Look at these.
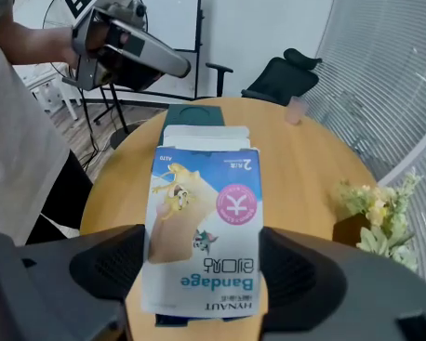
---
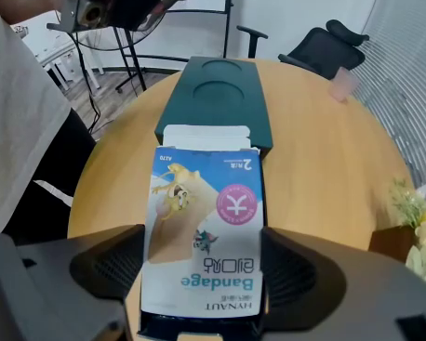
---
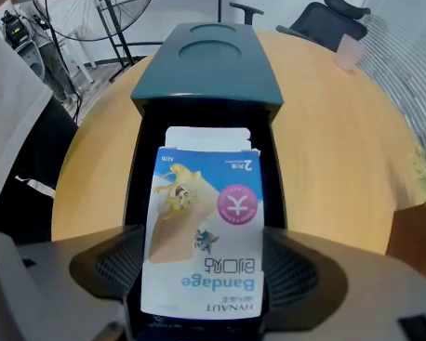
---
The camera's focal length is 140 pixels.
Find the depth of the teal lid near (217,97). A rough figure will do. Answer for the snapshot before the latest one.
about 20cm
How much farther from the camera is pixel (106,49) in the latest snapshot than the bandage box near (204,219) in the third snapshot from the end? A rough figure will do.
119cm
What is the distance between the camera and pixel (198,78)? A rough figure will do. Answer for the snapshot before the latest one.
about 22cm
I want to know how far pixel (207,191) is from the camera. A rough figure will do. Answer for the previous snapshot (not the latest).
about 9cm
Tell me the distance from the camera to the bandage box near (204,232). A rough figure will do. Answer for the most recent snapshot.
about 9cm
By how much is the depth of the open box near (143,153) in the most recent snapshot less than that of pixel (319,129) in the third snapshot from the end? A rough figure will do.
42cm
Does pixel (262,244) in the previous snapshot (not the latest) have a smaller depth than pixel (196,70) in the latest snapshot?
yes
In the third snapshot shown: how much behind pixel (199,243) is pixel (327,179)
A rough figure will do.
about 8cm
